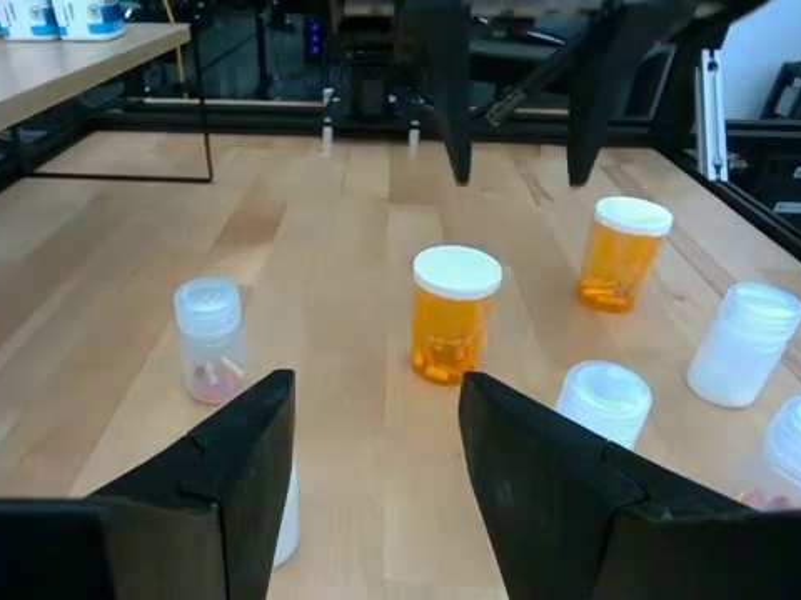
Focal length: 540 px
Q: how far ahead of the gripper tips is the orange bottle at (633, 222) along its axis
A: Around 9.3 in to go.
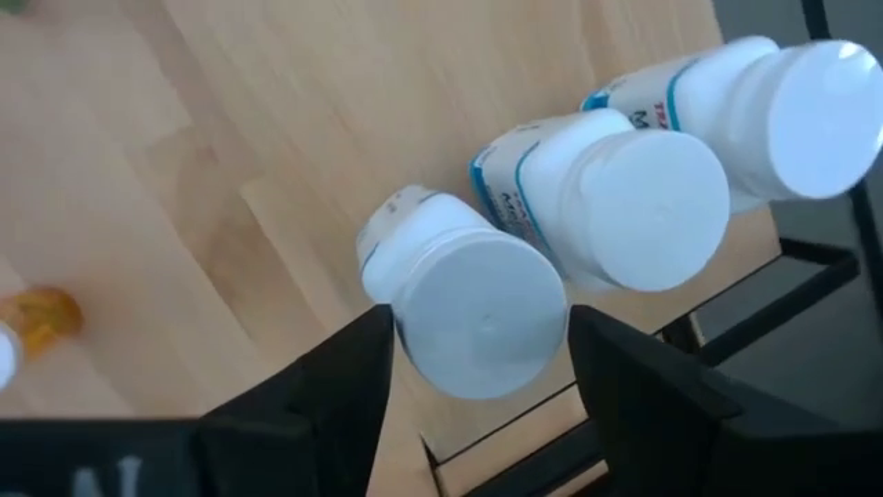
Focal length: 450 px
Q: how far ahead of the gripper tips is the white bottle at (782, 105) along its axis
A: Around 0.8 in to go.
